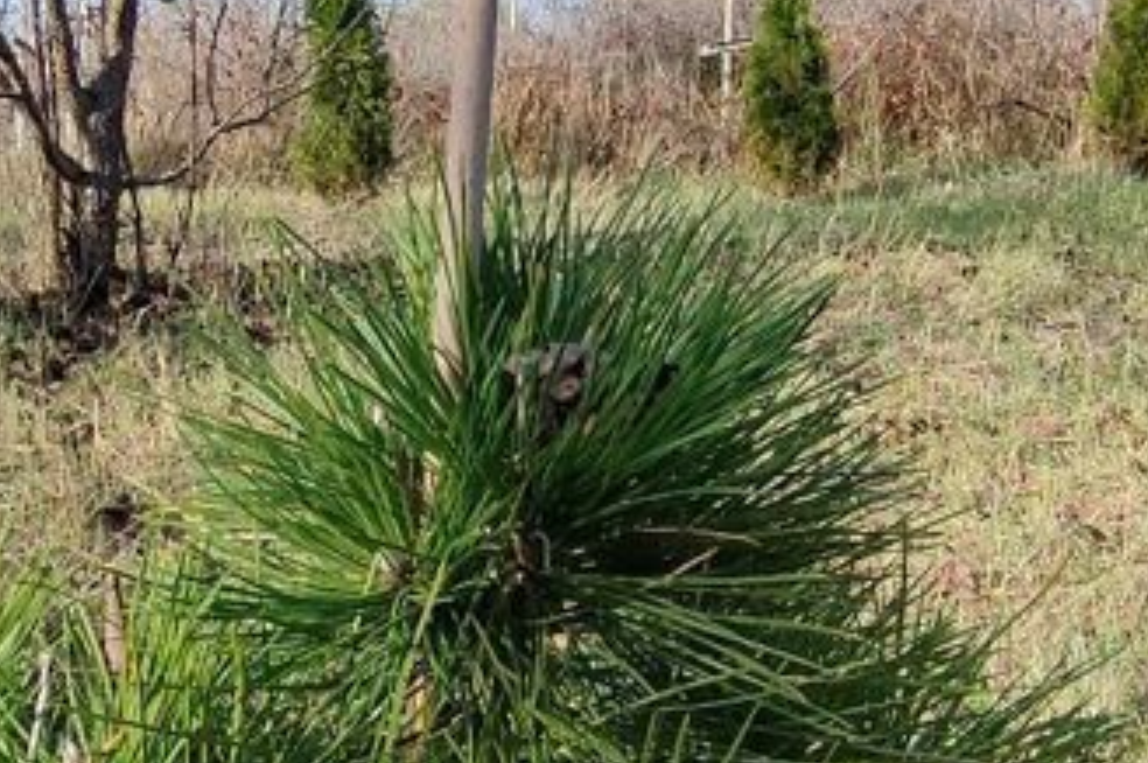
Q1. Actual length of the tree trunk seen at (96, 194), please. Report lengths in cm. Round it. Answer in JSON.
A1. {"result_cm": 53}

